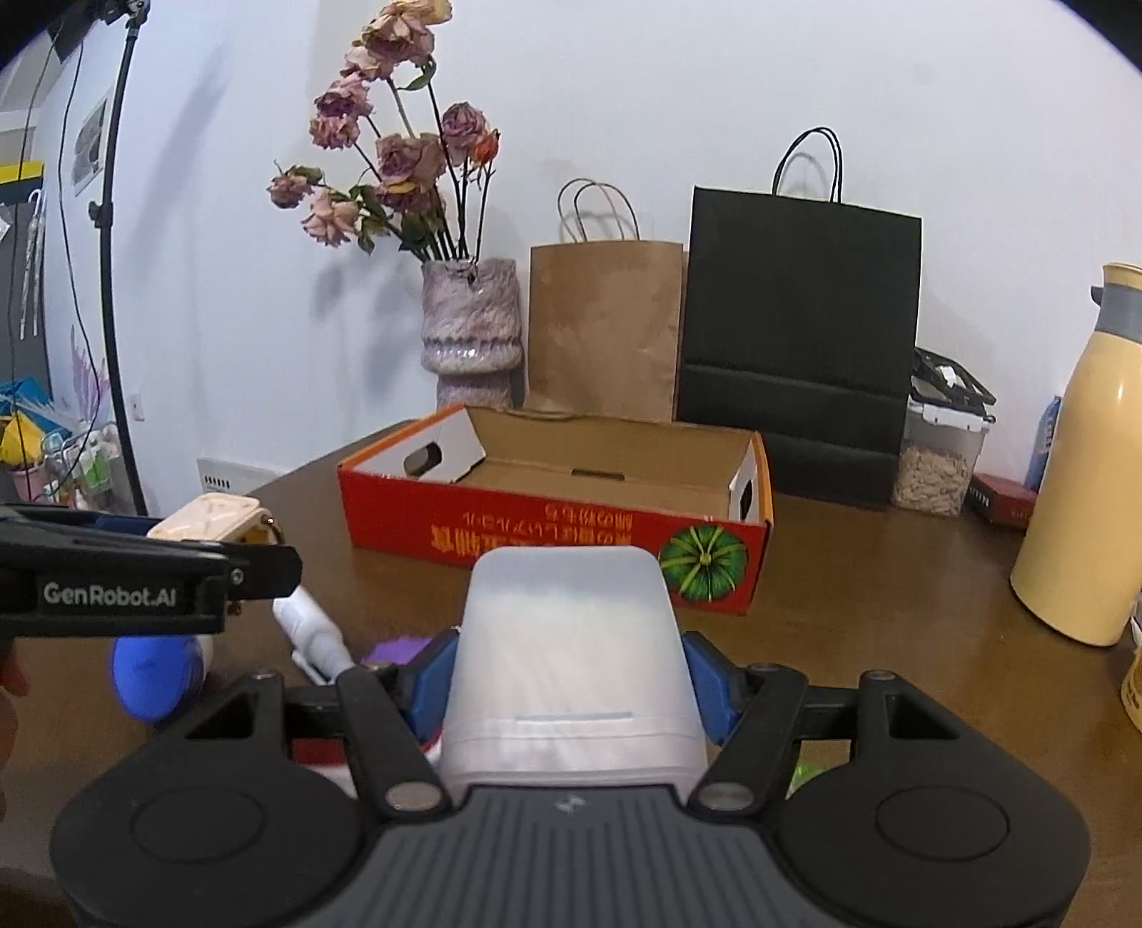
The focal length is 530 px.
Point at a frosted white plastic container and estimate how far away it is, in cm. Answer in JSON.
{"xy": [572, 664], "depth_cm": 11.5}
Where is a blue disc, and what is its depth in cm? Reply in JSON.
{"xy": [154, 672], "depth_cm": 21.6}
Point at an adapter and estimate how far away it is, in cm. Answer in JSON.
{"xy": [215, 518], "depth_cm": 15.9}
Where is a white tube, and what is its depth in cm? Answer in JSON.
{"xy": [315, 632], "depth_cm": 27.6}
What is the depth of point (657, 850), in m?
0.047
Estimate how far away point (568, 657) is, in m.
0.116
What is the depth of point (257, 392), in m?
0.958
